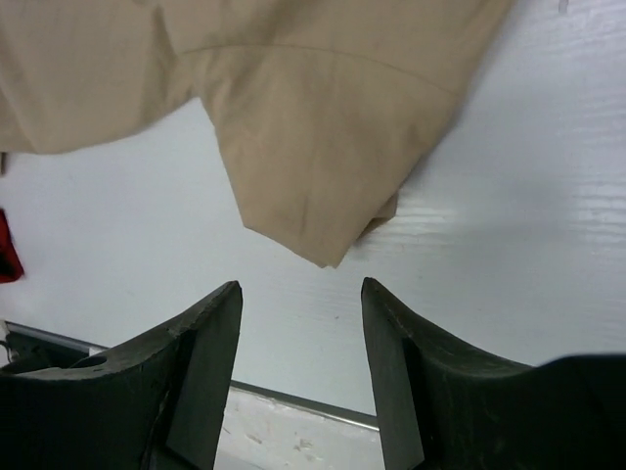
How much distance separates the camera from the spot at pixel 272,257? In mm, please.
273 millimeters.
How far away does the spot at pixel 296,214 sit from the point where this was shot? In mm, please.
241 millimeters.
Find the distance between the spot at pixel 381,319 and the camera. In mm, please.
103 millimeters.
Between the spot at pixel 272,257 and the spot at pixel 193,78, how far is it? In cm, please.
12.7 centimeters.
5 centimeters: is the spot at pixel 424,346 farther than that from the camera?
Yep.
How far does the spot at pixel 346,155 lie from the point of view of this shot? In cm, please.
20.9 centimeters.
